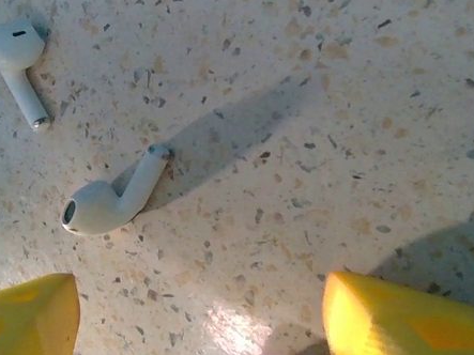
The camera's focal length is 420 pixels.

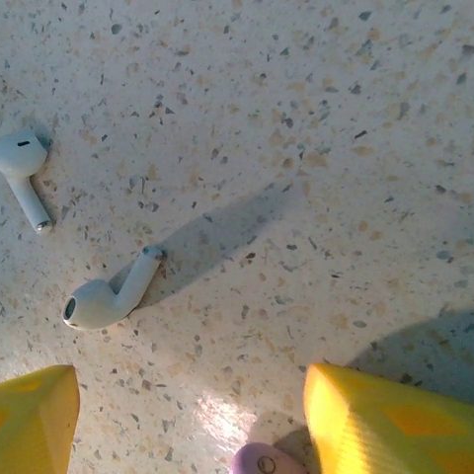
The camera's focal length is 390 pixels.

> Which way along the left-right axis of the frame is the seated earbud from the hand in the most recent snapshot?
left
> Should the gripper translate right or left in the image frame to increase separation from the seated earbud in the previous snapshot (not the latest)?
right
